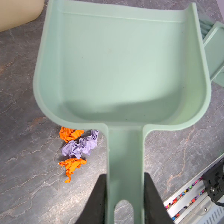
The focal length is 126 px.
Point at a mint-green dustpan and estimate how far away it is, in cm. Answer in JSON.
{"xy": [122, 67], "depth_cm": 12.7}
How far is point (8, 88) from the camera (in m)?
0.216
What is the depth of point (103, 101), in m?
0.123
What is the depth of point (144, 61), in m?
0.129
